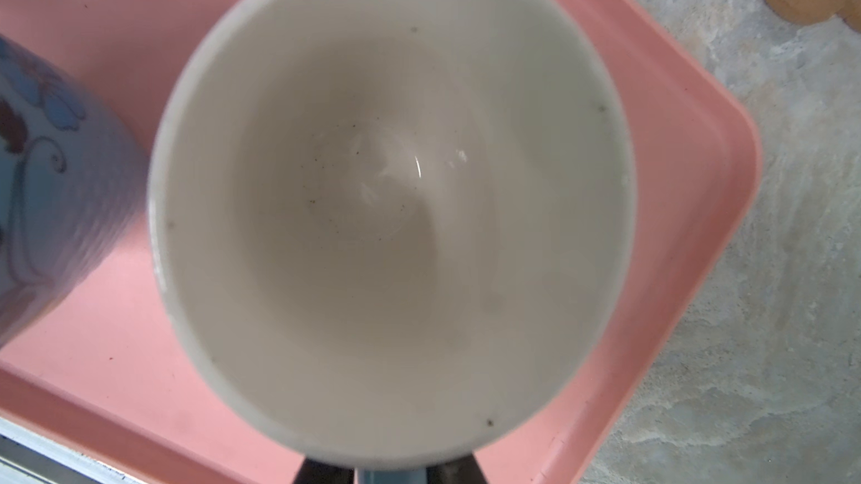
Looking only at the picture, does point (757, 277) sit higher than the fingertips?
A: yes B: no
A: yes
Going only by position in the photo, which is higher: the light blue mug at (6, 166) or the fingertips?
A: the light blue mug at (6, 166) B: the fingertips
A: the light blue mug at (6, 166)
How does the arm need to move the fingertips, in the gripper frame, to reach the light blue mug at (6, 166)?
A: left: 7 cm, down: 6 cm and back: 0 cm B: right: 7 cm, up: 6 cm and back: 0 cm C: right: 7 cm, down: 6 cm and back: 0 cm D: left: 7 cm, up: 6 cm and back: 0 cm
D: left: 7 cm, up: 6 cm and back: 0 cm
